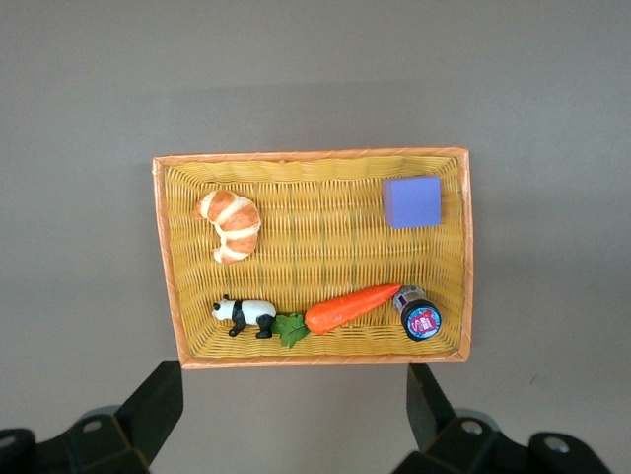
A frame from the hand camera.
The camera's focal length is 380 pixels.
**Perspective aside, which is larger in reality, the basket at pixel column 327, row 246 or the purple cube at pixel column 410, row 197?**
The basket.

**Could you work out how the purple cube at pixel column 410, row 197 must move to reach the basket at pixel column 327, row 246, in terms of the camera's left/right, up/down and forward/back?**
Left by 0.10 m; down by 0.06 m; forward by 0.08 m.

